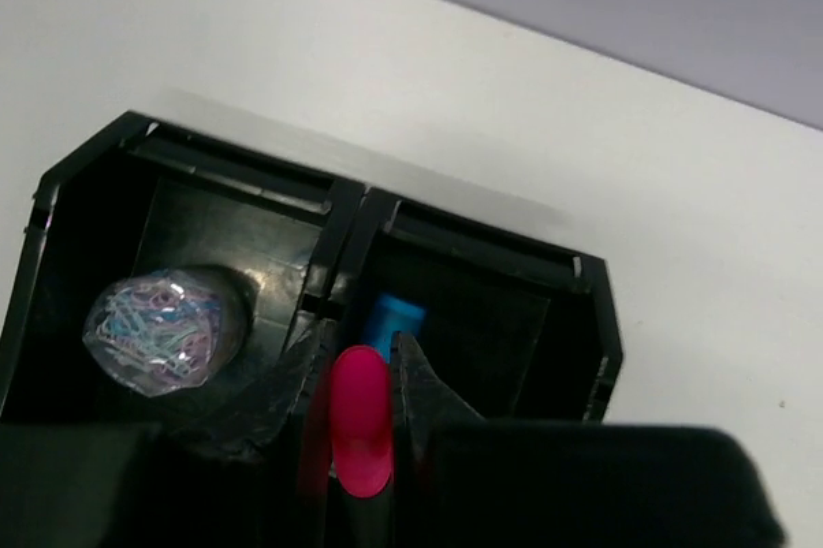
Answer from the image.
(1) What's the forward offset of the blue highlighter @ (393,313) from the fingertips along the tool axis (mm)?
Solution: To be level with the blue highlighter @ (393,313), the gripper must still advance 79 mm.
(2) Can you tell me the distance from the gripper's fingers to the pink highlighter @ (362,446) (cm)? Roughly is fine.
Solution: The gap between the jaw tips and the pink highlighter @ (362,446) is about 3 cm.
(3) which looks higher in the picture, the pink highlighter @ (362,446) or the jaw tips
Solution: The jaw tips are higher in the picture.
